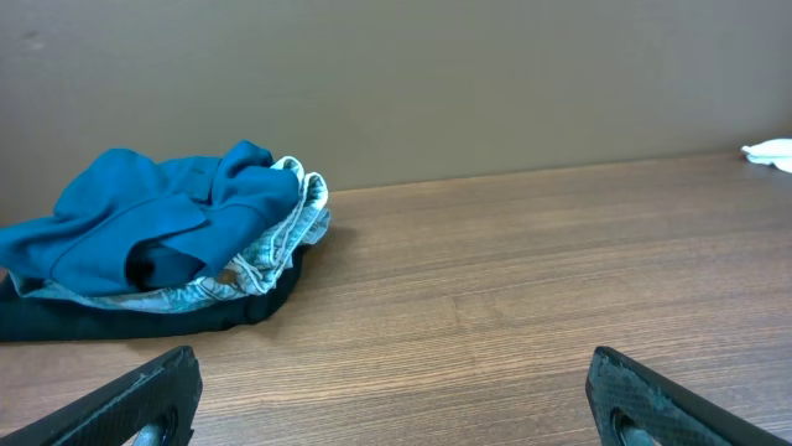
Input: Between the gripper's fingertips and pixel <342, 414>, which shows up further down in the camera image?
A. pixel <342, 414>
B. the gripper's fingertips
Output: A.
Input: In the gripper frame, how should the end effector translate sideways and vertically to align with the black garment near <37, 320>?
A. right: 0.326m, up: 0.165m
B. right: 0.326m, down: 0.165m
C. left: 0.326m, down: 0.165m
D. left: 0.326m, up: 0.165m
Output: C.
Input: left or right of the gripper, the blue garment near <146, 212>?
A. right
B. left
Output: B.
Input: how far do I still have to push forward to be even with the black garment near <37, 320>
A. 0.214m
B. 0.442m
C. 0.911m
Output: A.
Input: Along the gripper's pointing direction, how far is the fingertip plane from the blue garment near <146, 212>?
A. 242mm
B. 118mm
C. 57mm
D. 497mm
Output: A.
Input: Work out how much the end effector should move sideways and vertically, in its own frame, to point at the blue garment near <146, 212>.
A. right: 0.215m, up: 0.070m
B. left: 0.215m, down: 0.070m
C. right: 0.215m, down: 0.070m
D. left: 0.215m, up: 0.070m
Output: B.
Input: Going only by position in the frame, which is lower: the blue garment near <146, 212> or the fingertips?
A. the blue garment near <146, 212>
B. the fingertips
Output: B.
